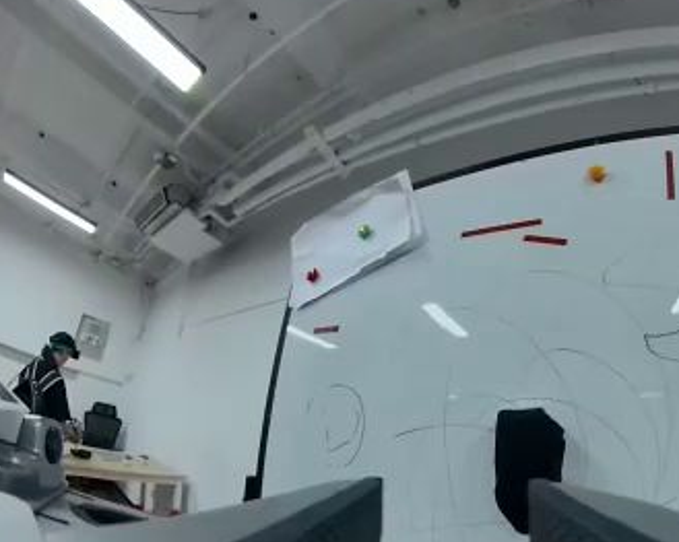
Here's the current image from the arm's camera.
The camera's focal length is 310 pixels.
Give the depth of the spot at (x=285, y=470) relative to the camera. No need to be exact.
approximately 49 centimeters

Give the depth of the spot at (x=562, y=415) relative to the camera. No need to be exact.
approximately 26 centimeters

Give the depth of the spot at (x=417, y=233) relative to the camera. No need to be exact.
approximately 54 centimeters

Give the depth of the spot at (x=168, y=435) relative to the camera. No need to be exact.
approximately 293 centimeters

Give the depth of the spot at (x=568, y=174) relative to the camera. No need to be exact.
approximately 41 centimeters

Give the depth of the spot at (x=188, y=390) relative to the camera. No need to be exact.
approximately 297 centimeters

